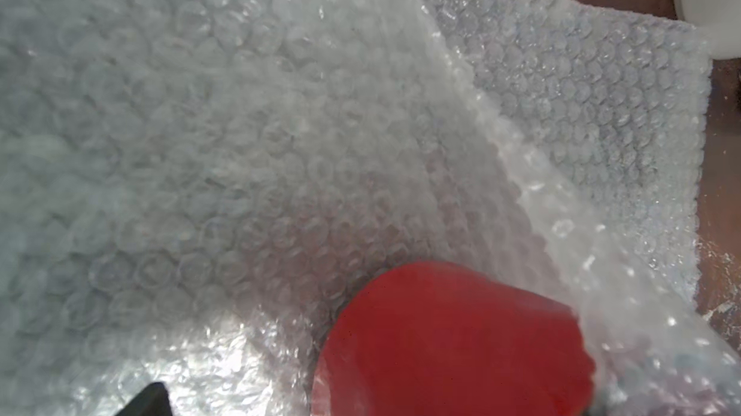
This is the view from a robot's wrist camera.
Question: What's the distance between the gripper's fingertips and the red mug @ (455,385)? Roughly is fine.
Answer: 1 inch.

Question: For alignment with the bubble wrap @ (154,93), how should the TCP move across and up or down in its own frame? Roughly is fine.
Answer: Move the gripper 2 inches to the left and 2 inches up.

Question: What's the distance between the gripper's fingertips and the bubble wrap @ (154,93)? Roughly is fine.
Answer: 4 inches.

